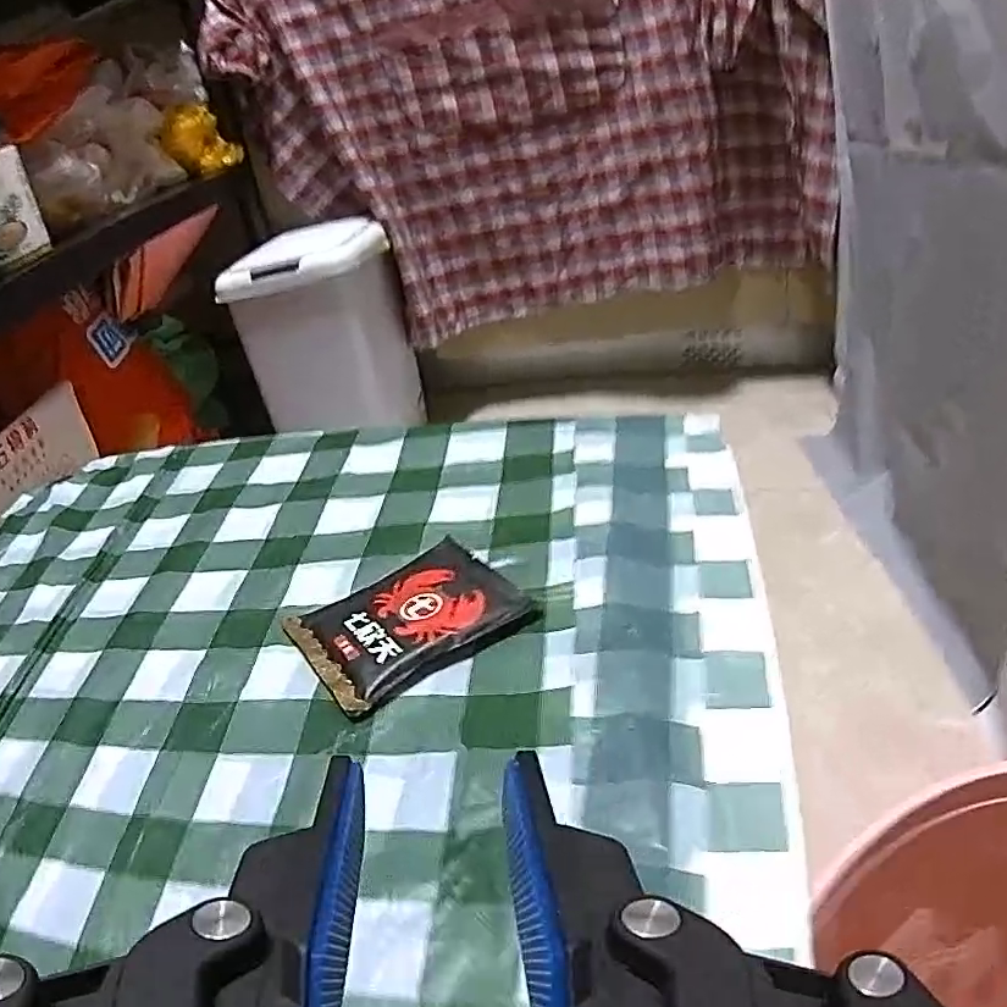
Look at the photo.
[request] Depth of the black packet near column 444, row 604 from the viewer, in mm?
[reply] Around 310 mm
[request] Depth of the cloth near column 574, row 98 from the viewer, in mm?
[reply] Around 817 mm
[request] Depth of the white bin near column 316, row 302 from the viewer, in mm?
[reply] Around 841 mm
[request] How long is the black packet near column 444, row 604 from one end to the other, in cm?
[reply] Around 8.6 cm
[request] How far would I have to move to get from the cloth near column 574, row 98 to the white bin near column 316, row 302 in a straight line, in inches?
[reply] Around 17.6 in
